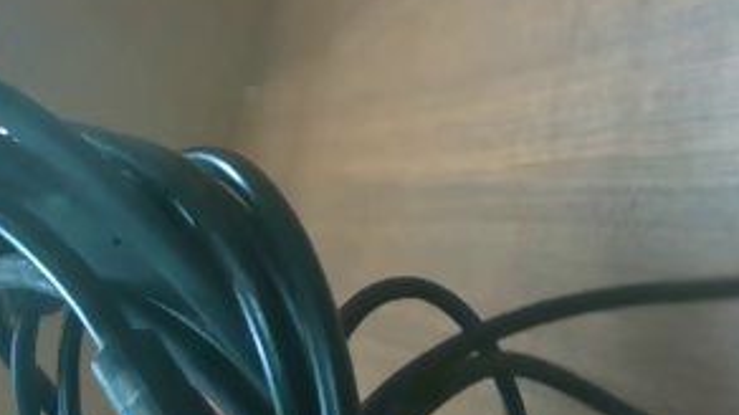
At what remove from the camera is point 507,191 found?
353 mm

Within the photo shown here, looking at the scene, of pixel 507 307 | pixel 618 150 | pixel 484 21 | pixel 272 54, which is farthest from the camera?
pixel 272 54

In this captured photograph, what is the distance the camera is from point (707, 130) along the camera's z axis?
25.6 cm

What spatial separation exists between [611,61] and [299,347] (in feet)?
0.808

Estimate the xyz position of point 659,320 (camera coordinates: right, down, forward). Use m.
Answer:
(0.089, 0.035, 0.256)

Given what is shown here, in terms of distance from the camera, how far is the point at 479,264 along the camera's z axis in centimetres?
36.2

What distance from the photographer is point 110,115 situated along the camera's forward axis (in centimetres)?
85.4

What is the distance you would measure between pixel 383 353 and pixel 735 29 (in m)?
0.234

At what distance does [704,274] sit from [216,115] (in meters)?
0.710

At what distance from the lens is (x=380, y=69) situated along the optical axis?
1.722 ft

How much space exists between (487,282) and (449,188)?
0.067 m

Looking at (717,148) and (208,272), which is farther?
(717,148)

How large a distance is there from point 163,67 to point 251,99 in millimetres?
106

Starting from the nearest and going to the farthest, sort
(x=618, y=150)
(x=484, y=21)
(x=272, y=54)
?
(x=618, y=150) → (x=484, y=21) → (x=272, y=54)

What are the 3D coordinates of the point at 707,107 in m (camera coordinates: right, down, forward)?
(0.104, -0.031, 0.258)

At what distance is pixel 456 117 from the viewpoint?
0.412 meters

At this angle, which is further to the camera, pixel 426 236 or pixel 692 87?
pixel 426 236

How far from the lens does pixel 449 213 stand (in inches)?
15.65

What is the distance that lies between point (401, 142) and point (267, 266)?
375mm

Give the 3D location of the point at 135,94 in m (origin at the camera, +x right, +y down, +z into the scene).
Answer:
(-0.249, -0.119, 0.862)

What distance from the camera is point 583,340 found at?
286 millimetres

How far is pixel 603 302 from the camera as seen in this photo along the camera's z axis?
27.8 centimetres

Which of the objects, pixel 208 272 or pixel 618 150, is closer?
pixel 208 272
